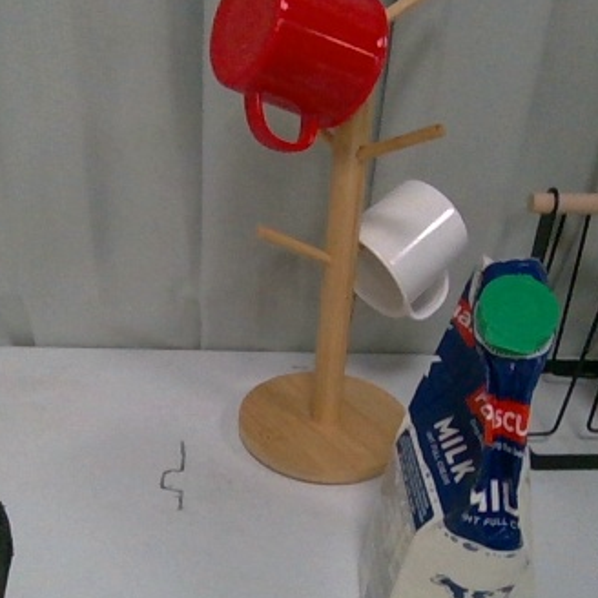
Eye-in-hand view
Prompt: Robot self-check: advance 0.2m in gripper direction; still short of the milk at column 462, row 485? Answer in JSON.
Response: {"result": false}

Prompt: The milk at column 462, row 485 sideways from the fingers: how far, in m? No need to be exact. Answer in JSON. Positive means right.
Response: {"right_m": 0.09}

